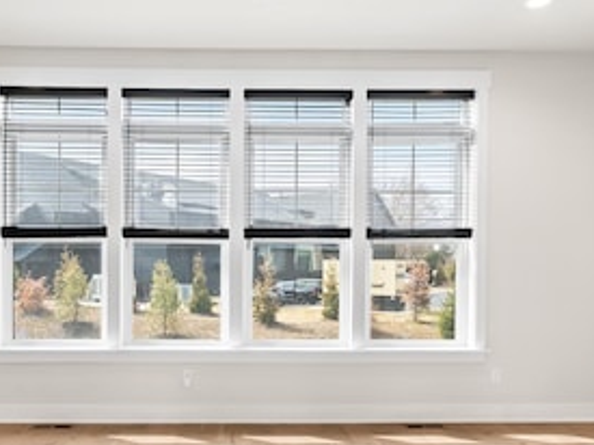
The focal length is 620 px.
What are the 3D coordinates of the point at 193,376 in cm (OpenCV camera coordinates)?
(-80, 118, 463)

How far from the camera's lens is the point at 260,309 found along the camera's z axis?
4.89m

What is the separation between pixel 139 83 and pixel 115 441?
8.69 feet

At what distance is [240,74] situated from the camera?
4.84 meters

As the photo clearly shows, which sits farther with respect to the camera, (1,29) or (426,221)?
(426,221)

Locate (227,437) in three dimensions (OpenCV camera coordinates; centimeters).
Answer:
(-49, 152, 426)

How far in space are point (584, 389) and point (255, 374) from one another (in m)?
2.54

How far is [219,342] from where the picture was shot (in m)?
4.80

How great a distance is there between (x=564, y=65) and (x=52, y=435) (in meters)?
4.73

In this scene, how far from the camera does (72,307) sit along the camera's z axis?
4.69 meters

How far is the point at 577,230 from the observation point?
5.06 m

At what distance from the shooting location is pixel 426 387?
4844 millimetres

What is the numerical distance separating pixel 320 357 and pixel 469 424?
1236 millimetres

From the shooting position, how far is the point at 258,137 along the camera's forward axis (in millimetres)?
4902

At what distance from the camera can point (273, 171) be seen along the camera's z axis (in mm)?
4922

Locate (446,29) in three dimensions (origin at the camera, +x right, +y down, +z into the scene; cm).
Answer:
(101, -132, 457)

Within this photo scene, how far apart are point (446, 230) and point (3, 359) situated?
3532 millimetres

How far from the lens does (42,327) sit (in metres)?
4.66

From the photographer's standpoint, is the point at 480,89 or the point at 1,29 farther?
the point at 480,89

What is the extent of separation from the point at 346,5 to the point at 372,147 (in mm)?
1258

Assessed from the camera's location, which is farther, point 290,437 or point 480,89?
point 480,89
